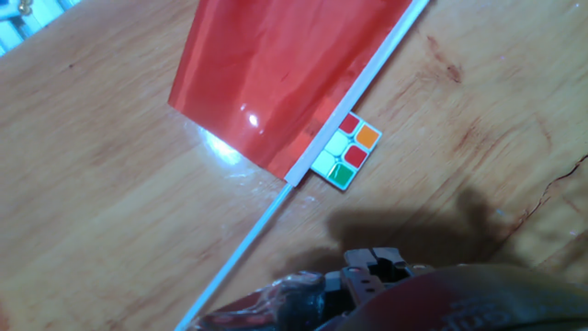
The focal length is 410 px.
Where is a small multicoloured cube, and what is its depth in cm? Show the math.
Location: (340, 161)
Opposite edges: (327, 179), (366, 122)
Span in pixels = √((366 − 327)² + (179 − 122)²) = 69 px
True span ≈ 5.4 cm
Depth = focal length × true span ÷ span in pixels = 410 × 5.4 ÷ 69 = 32.1 cm
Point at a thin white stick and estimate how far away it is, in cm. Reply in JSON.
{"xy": [211, 289], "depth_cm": 37.6}
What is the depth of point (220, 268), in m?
0.378
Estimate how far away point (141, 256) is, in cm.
37.5
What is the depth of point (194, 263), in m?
0.377
